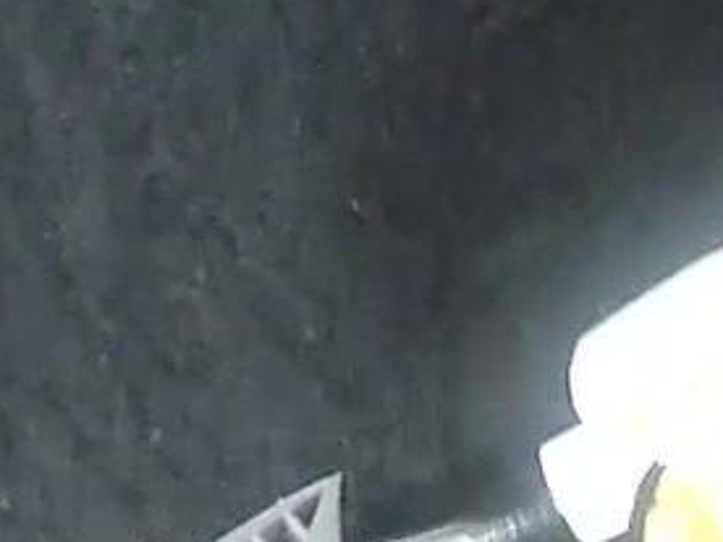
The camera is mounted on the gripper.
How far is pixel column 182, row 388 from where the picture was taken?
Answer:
153 mm
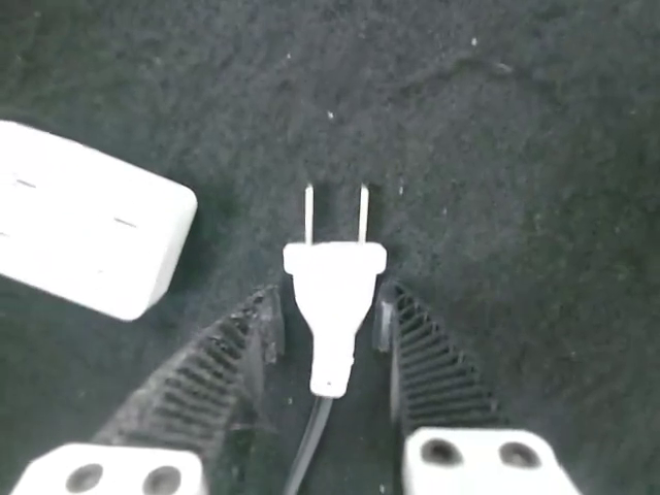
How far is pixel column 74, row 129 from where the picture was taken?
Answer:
112 mm
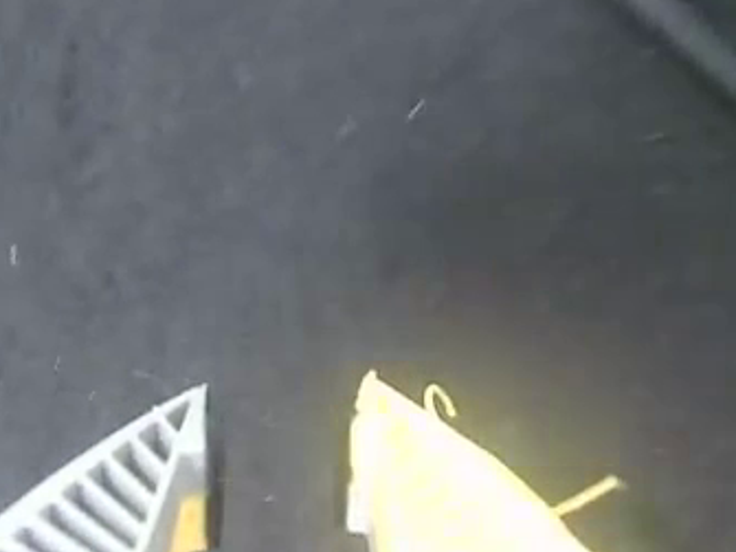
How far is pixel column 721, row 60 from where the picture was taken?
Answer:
175 mm
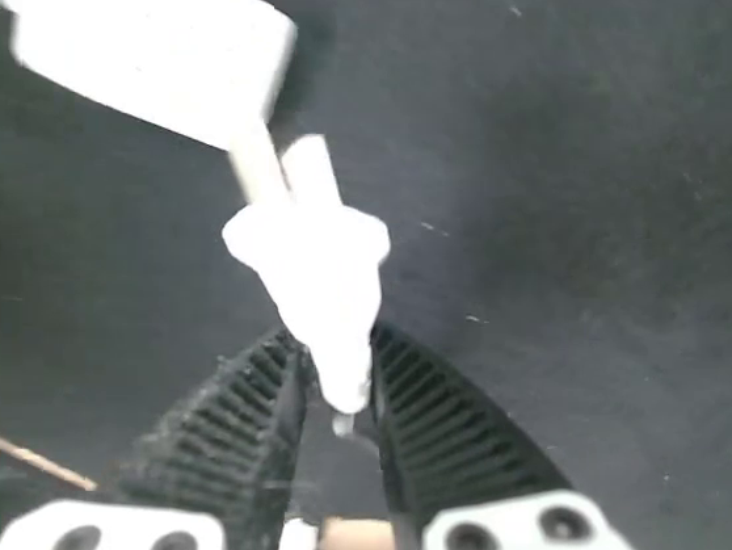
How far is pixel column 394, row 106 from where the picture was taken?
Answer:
137 mm
